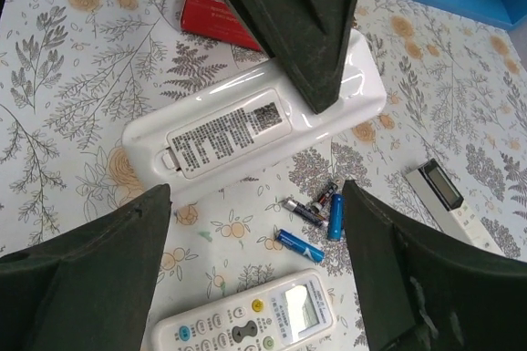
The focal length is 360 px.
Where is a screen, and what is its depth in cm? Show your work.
Location: (302, 309)
Edges: (295, 287), (305, 329)
Size in the image = sqrt((305 - 295)**2 + (329 - 287)**2) = 43 px
Real size ~ 3.0 cm
Depth = focal length * real size / size in the image = 360 * 3.0 / 43 = 25.1 cm
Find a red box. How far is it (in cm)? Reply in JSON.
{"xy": [218, 10], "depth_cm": 33.8}
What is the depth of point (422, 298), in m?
0.08
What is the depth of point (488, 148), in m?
0.45
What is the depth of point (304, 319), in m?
0.26
